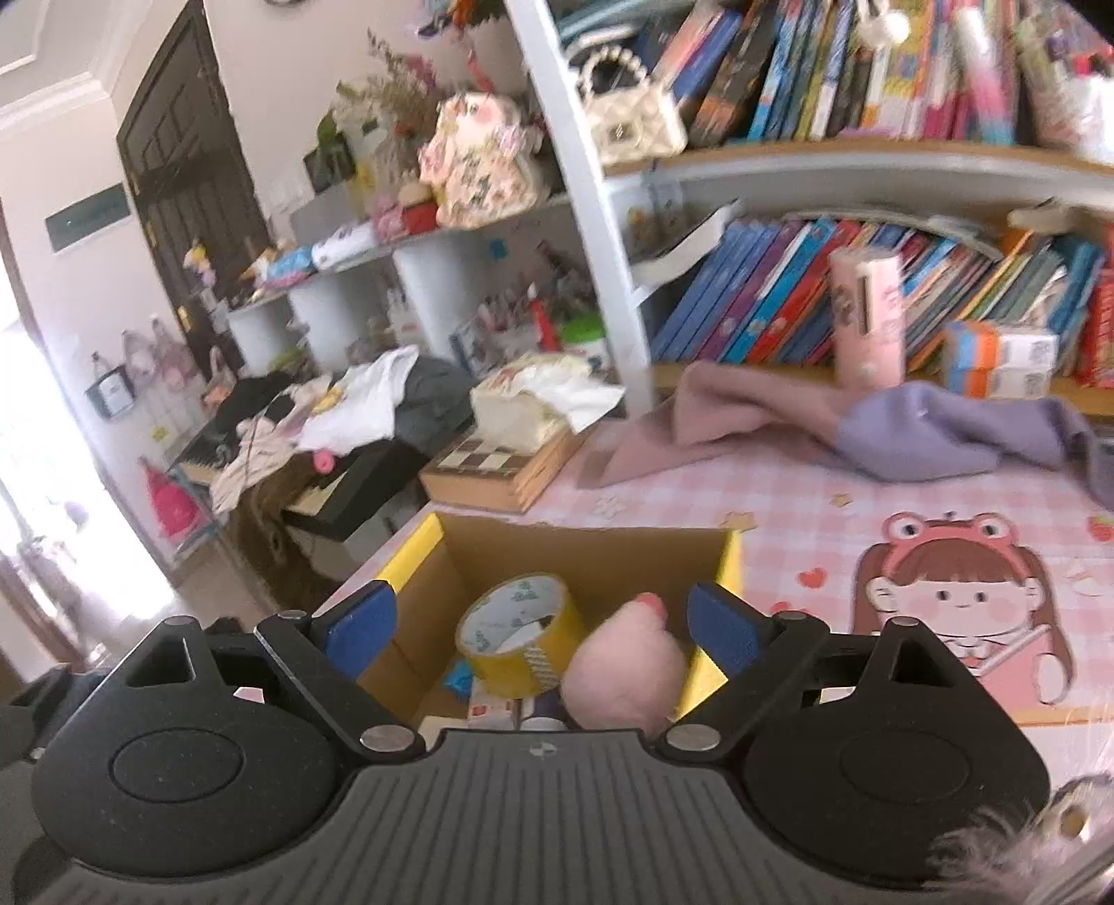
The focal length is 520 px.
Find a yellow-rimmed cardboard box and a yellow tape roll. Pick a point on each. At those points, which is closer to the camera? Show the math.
Yellow-rimmed cardboard box: pixel (454, 557), depth ≈ 42.7 cm
Yellow tape roll: pixel (516, 617), depth ≈ 36.5 cm
Depths: 36.5 < 42.7
Closer to the camera: yellow tape roll
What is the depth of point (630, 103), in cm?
47.2
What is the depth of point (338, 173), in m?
1.018
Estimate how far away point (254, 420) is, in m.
0.919
